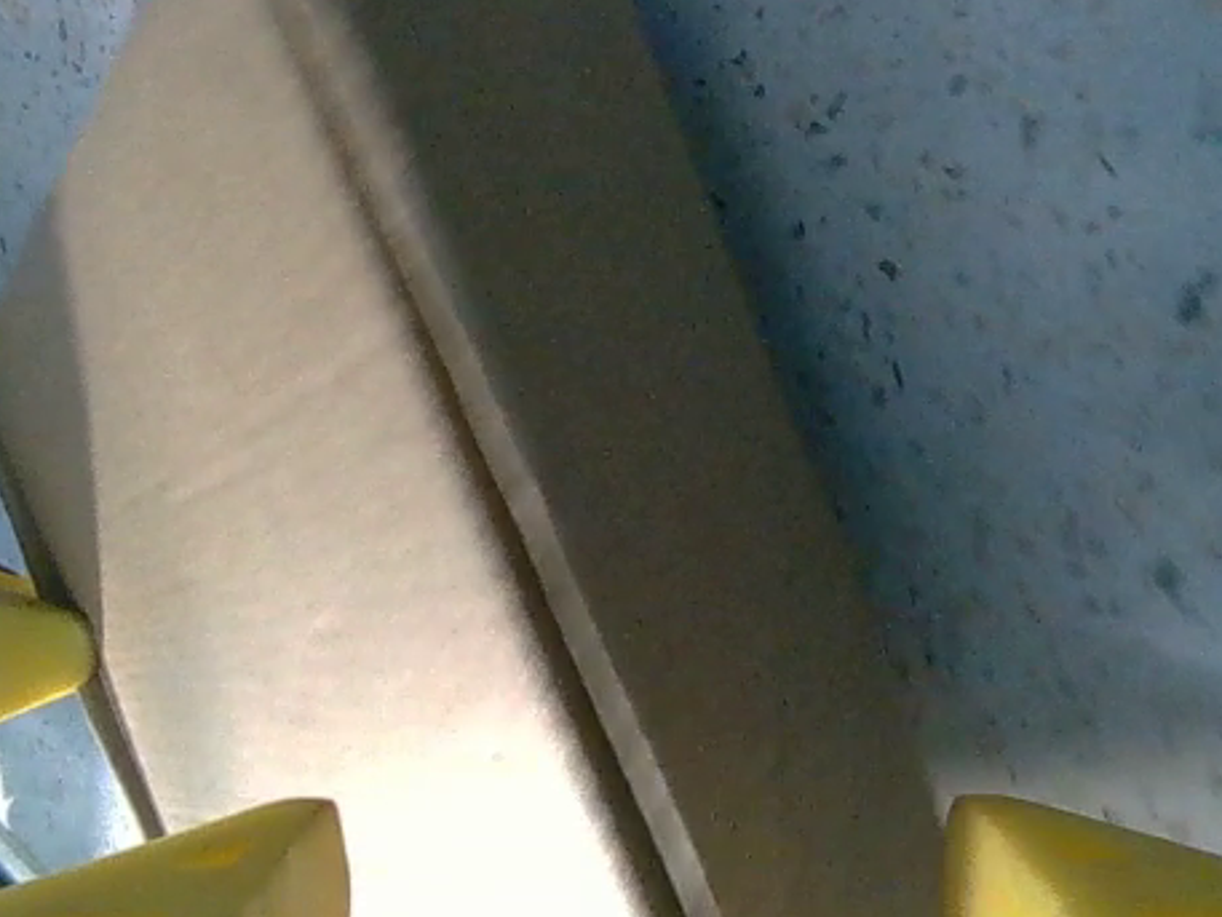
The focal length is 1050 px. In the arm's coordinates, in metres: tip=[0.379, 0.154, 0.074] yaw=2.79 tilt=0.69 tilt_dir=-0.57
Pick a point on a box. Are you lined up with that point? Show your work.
Box: at (370, 386)
Spot straight below the gripper: (787, 729)
Offset right in the image ≈ -0.042 m
Offset up in the image ≈ 0.034 m
Image right, in the arm's axes = (cos(yaw), sin(yaw)) = (cos(2.79), sin(2.79)) = (-0.939, 0.344)
Image up, in the arm's axes = (-sin(yaw), cos(yaw)) = (-0.344, -0.939)
Move = offset right × image right + offset up × image up = -0.042 × (-0.939, 0.344) + 0.034 × (-0.344, -0.939) = (0.028, -0.046) m
Goal = tip + move = (0.379, 0.154) + (0.028, -0.046) = (0.407, 0.108) m
Length of the move = √(0.028² + (-0.046)²) = 0.054 m
Lined up (within 0.02 m)? 0.054 ≥ 0.02, so no
